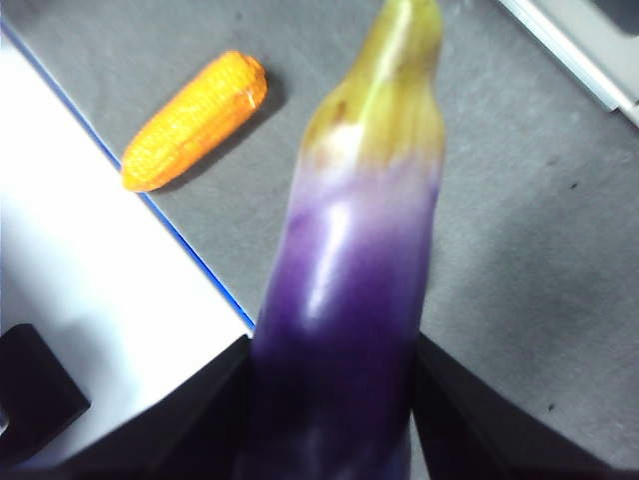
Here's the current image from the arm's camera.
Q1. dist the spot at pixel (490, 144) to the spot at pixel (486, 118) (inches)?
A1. From the spot at pixel (490, 144) to the spot at pixel (486, 118) it is 0.8 inches.

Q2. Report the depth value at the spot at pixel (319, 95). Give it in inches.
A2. Relative to the camera, the spot at pixel (319, 95) sits at a depth of 14.6 inches.

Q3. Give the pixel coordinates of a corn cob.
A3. (195, 120)

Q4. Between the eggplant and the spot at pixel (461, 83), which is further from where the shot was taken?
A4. In terms of distance to the camera, between the spot at pixel (461, 83) and the eggplant the larger belongs to the spot at pixel (461, 83).

